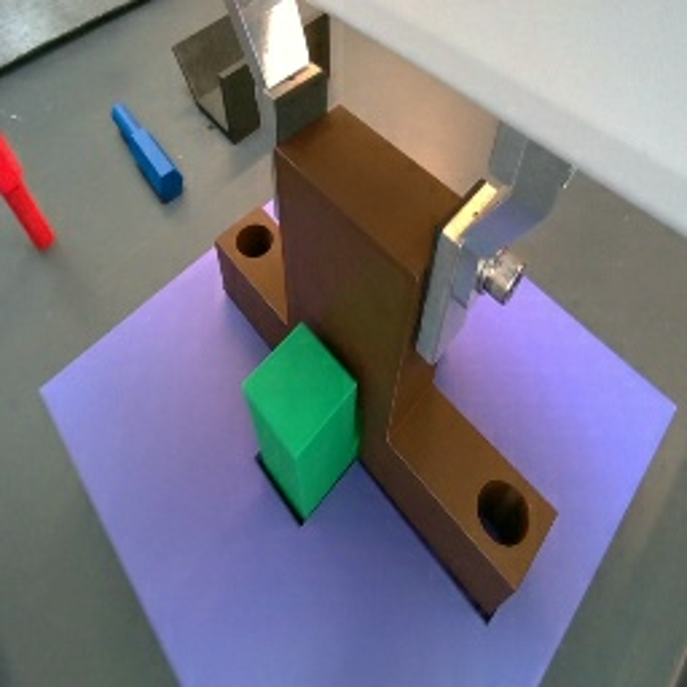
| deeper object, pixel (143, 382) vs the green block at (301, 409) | pixel (143, 382) |
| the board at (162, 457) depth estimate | 8in |
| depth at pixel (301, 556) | 7in |
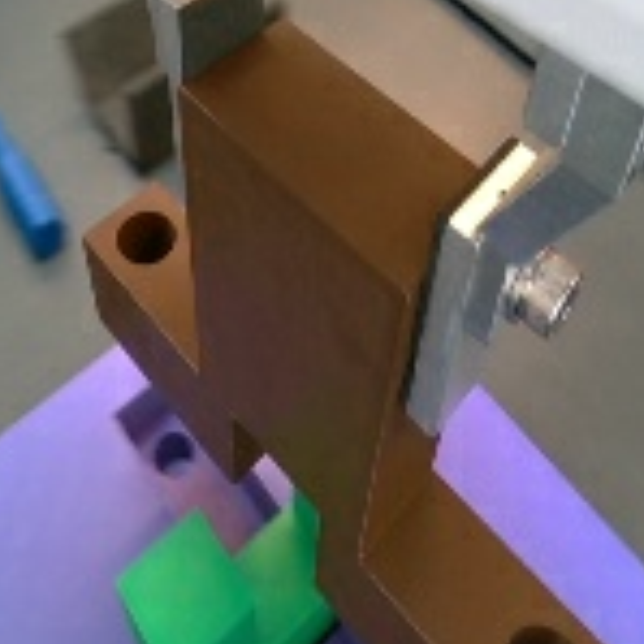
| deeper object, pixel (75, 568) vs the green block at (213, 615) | pixel (75, 568) |
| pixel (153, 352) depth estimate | 9in |
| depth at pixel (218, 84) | 6in |
